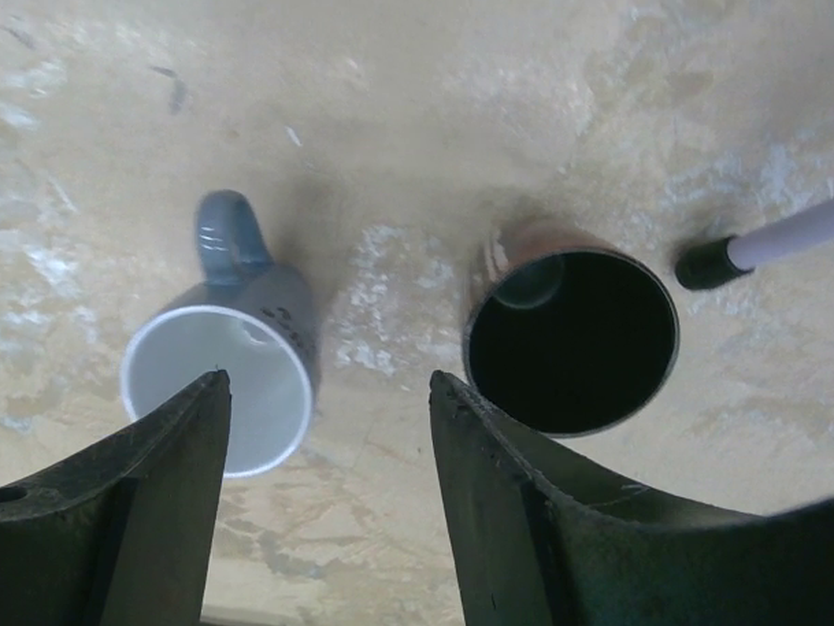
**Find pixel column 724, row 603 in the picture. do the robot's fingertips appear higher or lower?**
Higher.

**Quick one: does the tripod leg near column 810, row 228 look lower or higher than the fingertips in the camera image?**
Higher.

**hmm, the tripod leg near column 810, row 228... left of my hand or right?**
Right.

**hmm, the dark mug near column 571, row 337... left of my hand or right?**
Right.

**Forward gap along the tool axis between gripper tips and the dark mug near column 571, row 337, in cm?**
7.6 cm.

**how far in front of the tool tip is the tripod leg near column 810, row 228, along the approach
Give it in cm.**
7.6 cm.

